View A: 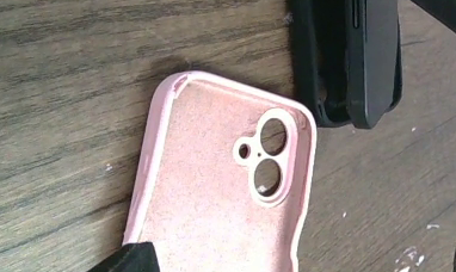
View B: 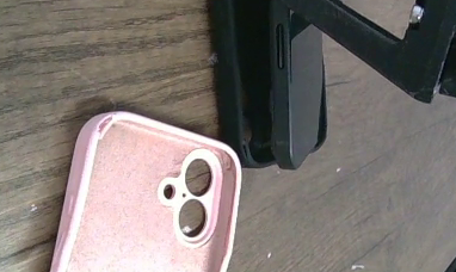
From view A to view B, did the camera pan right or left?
Right.

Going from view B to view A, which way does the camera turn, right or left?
Left.

